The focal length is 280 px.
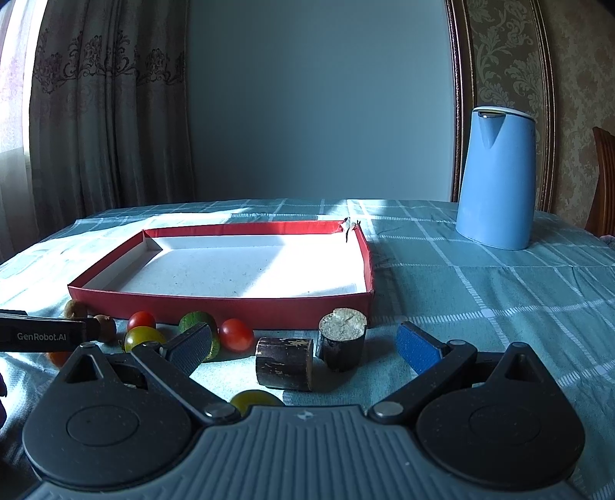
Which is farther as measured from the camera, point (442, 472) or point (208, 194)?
point (208, 194)

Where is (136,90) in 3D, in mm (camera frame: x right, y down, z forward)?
(-765, -761, 996)

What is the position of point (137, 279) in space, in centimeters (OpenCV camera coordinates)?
(-20.8, 2.9, 31.8)

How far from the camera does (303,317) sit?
9.00 inches

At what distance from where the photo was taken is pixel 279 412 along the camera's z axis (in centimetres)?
5.6

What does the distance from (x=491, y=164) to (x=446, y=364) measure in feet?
1.410

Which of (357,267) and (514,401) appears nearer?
(514,401)

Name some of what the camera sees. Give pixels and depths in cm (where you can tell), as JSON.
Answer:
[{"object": "empty red tray", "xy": [215, 308], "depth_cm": 22.5}, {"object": "yellow-green fruit", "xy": [256, 400]}, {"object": "blue kettle", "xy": [496, 181], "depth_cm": 36.9}, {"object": "red tomato", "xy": [235, 335], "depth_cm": 20.6}]

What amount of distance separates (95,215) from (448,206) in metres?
0.948

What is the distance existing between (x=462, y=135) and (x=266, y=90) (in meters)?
0.828

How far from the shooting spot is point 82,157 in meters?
0.773

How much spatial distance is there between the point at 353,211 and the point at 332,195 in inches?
25.41

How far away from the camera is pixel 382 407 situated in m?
0.057

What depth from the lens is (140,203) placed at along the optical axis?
1.052 meters

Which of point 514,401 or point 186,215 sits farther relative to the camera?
point 186,215

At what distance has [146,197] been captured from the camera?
1125 millimetres

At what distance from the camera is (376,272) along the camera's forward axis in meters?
0.325

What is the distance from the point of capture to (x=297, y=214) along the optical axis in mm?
537
